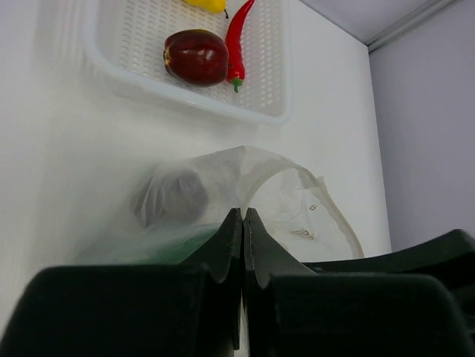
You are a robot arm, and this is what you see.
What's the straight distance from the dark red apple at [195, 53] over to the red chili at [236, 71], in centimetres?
9.4
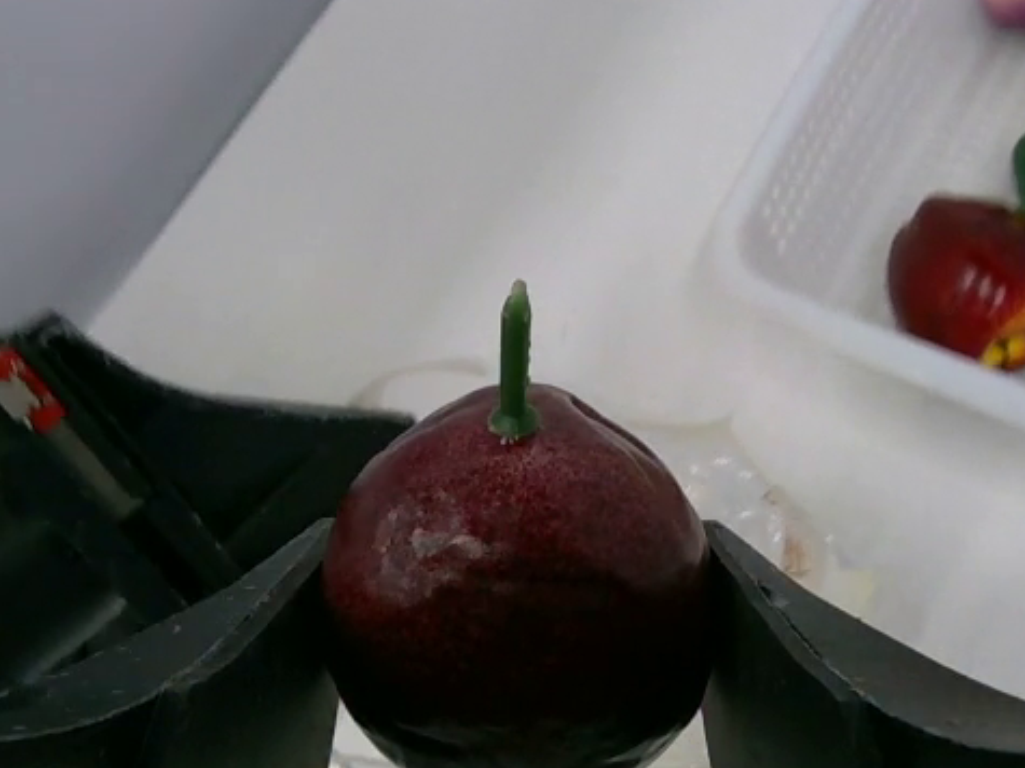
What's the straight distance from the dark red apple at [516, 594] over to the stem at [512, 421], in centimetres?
2.3
